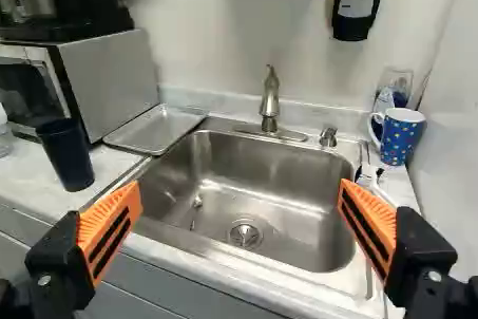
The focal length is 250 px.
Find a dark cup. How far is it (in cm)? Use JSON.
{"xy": [62, 135], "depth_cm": 53.3}
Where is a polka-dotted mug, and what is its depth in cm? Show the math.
Location: (402, 124)
Edges: (397, 108), (397, 165)
Size in the image = 165 - 108 = 57 px
True size ~ 15.0 cm
Distance = focal length * true size / size in the image = 250 * 15.0 / 57 = 65.8 cm
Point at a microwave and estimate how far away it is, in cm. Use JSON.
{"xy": [97, 81], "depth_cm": 72.6}
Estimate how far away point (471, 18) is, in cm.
47.0
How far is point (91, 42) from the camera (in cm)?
68.9
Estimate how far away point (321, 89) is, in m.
0.82
